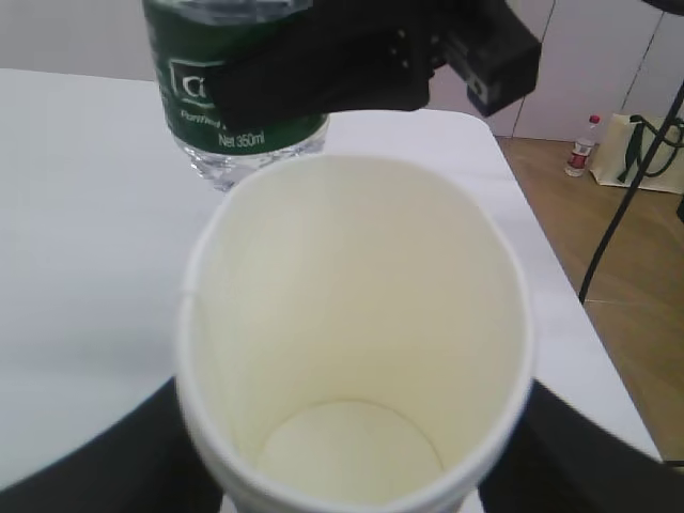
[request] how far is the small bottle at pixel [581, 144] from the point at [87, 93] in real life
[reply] 203 cm.
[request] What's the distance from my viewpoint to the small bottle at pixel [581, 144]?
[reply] 210 cm.
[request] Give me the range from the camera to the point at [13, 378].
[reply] 23 cm.
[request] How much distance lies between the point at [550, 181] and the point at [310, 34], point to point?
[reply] 205 cm.
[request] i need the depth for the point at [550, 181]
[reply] 203 cm.
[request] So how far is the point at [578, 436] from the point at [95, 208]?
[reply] 32 cm.
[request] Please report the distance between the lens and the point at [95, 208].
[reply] 33 cm.
